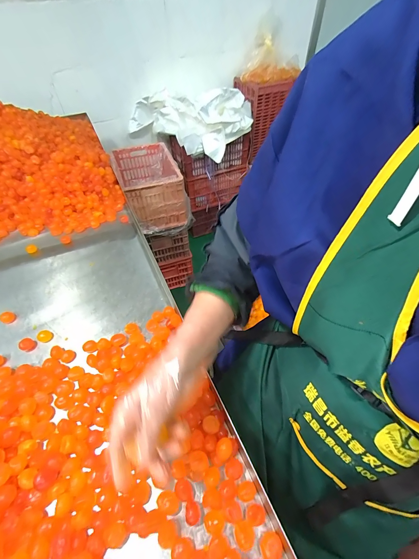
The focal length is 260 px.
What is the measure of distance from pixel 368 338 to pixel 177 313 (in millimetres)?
391

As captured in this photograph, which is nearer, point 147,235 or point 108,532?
point 108,532

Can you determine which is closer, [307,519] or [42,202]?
[307,519]

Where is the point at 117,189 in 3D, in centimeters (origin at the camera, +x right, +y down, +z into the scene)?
(-30.8, -30.3, 85.9)

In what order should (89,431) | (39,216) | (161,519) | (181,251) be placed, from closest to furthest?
(161,519)
(89,431)
(39,216)
(181,251)

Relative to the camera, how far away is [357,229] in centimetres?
19.4

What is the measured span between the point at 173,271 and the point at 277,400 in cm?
124.9

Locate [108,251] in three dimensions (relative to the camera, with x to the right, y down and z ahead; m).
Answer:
(-0.268, -0.075, 0.677)

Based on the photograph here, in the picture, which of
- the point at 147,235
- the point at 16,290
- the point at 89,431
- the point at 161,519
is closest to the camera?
the point at 161,519

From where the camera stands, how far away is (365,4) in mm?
1519

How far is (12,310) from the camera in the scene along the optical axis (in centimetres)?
56.3

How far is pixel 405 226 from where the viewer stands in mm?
167

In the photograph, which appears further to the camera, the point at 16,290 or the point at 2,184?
the point at 2,184

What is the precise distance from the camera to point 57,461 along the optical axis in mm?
368

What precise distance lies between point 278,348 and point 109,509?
0.323 m

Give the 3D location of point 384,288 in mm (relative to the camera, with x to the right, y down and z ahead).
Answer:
(133, 7, 194)

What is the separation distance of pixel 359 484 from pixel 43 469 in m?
0.429

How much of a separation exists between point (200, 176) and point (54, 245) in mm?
1191

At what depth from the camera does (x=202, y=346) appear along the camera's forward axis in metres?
0.343

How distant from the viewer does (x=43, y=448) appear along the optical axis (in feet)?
1.270

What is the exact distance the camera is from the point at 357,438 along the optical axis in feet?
1.032

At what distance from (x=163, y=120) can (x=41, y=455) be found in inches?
64.18

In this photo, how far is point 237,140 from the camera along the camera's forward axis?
158.2 centimetres
